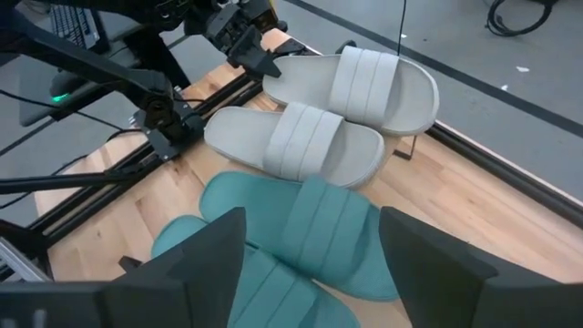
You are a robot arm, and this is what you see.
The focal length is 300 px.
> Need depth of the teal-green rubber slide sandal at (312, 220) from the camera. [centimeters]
30.1 cm
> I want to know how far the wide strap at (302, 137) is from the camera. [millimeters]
354 mm
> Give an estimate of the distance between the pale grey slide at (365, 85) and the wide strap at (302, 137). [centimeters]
9.8 cm
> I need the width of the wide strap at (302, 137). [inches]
2.8 in
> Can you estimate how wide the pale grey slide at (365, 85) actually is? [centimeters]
8.3 cm
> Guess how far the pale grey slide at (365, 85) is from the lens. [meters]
0.354 m
